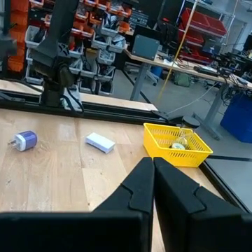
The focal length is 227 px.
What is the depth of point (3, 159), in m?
0.410
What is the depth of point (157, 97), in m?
3.510
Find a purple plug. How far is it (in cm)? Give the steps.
Position in the image: (25, 141)
Edge pixels: (12, 144), (36, 136)
Size in the image = √((36 - 12)² + (144 - 136)²) = 25 px
True size ≈ 4.8 cm
Depth = focal length · true size / size in the image = 227 · 4.8 / 25 = 43.6 cm
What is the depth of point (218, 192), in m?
0.507
